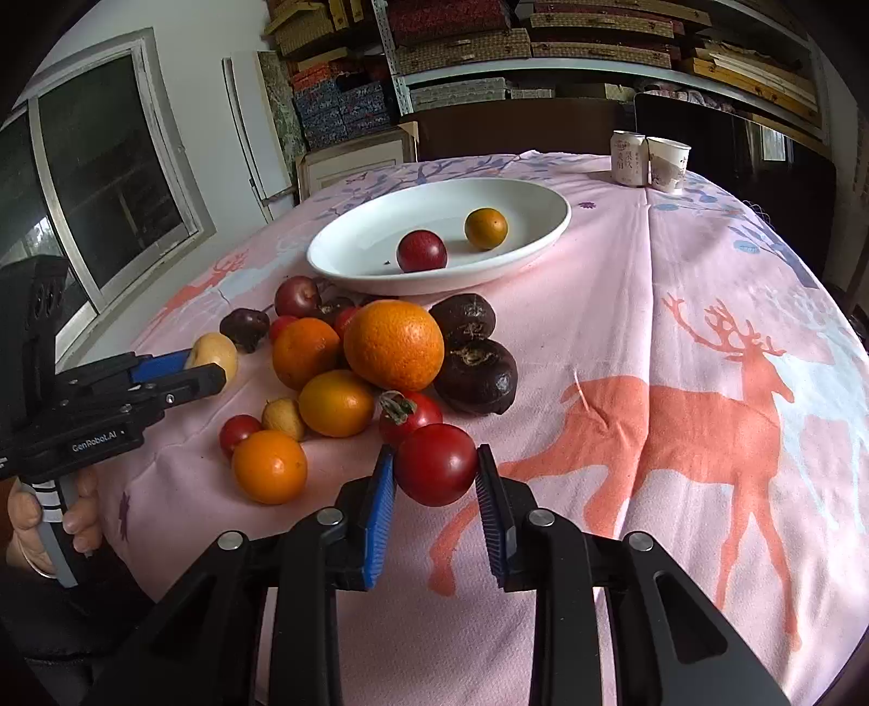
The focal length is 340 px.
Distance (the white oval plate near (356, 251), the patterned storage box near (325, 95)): 155.0 cm.
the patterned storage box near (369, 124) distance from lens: 124.0 cm.
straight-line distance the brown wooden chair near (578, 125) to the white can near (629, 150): 80.2 cm.
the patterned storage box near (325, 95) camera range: 116.4 cm.
